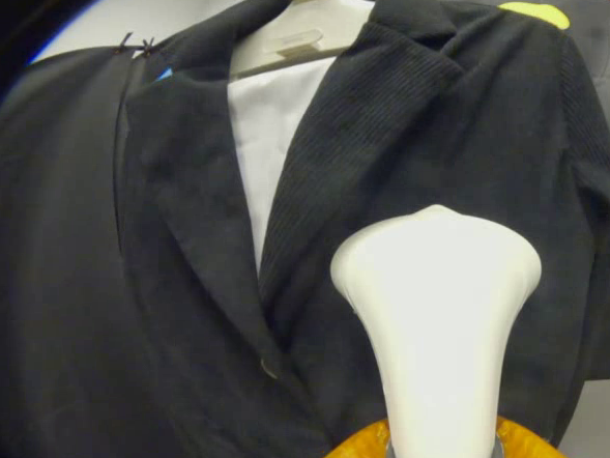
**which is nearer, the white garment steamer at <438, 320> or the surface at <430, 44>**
white garment steamer at <438, 320>

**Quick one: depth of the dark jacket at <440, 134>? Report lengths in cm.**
16.6

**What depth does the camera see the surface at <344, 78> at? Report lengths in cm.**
17.6

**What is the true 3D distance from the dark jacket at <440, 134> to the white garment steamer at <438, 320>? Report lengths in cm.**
11.6

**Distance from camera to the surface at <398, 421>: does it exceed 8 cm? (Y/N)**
Y

